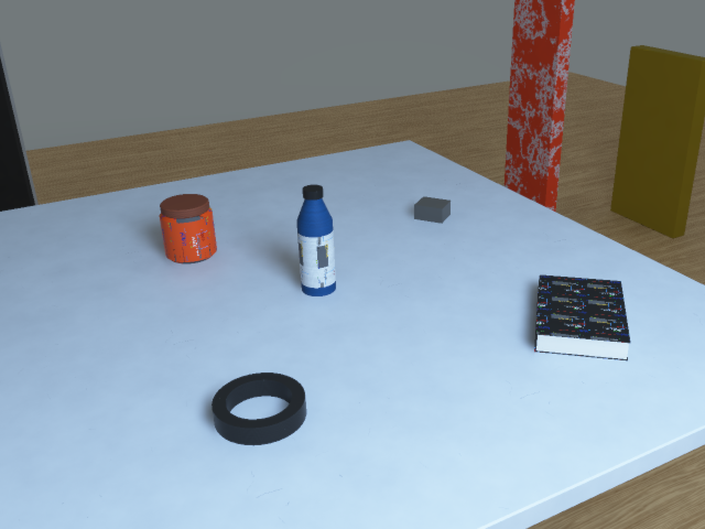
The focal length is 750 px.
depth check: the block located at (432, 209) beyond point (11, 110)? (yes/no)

no

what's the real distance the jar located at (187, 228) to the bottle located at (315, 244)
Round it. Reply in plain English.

Measured in 3D, the distance from the jar located at (187, 228) to the bottle located at (315, 244) is 25 cm.

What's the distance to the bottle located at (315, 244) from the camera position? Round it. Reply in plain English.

Seen from the camera, the bottle located at (315, 244) lies at a depth of 110 cm.

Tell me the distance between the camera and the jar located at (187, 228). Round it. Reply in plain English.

The photo places the jar located at (187, 228) at a depth of 123 cm.

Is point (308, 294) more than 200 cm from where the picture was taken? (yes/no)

no

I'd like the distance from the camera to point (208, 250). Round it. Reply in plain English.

From the lens, point (208, 250) is about 127 cm away.

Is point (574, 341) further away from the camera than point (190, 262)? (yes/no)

no

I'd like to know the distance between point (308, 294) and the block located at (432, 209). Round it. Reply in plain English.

Point (308, 294) and the block located at (432, 209) sit about 35 cm from each other.

